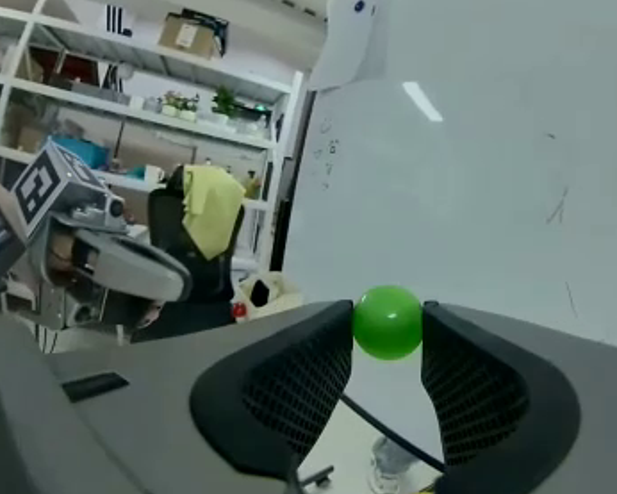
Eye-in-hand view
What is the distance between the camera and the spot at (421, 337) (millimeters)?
111
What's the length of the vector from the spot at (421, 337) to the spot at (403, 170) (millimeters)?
302
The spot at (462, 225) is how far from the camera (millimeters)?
286
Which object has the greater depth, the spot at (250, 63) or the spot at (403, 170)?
spot at (250, 63)
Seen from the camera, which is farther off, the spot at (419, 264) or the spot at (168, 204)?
spot at (168, 204)
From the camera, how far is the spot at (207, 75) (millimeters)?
1710
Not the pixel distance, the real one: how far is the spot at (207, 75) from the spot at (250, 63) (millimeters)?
881
